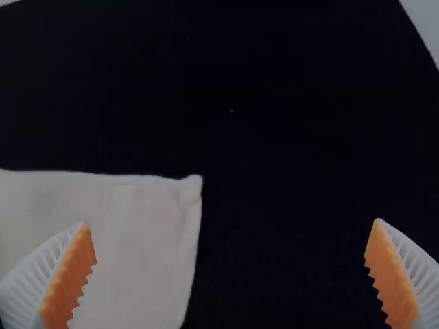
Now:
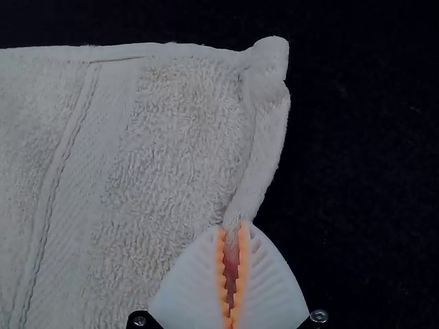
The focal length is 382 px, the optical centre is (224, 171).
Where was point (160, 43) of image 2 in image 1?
[134, 174]
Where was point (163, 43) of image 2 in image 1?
[135, 174]
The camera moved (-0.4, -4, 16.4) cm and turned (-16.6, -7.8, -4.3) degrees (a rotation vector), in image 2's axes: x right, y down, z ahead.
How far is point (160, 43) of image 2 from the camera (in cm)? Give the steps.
Same point in image 1: (134, 174)
Lens distortion: too large to triangulate
Estimated depth ≈ 14.7 cm
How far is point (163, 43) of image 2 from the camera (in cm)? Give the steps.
Same point in image 1: (135, 174)
Lens distortion: too large to triangulate
Estimated depth ≈ 14.7 cm
